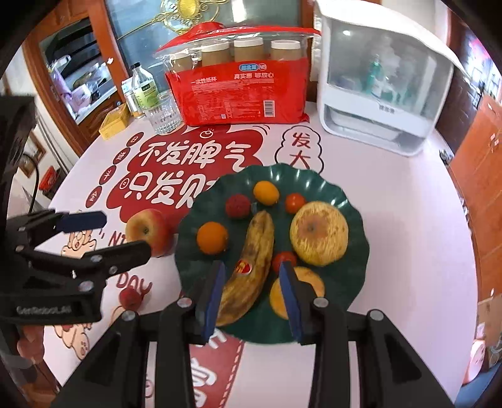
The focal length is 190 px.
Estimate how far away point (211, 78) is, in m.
0.294
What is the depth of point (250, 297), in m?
0.179
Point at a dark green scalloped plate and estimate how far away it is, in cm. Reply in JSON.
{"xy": [351, 288], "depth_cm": 18.1}
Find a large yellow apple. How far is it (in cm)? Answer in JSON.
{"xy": [318, 232], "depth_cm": 18.7}
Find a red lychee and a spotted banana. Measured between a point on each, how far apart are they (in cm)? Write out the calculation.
Red lychee: pixel (237, 205), depth ≈ 24.9 cm
Spotted banana: pixel (254, 251), depth ≈ 20.2 cm
Gap across the image ≈ 5.6 cm
Depth gap = 24.9 - 20.2 = 4.7 cm
Straight-line distance = √(gap across the image² + depth gap²) = √(5.6² + 4.7²) = 7.3 cm
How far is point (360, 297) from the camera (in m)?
0.197
